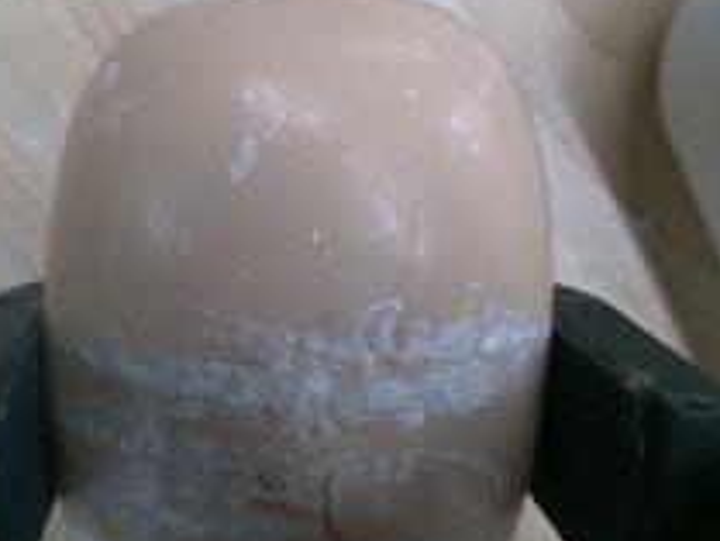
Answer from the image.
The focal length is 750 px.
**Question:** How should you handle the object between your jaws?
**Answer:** Gently, with a steady grip

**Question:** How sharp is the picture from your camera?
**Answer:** Rather soft and blurry

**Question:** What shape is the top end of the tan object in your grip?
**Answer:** Rounded

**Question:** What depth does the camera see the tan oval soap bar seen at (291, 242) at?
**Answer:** Roughly 0.071m.

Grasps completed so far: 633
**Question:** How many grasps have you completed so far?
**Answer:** I have completed 633 grasps so far.

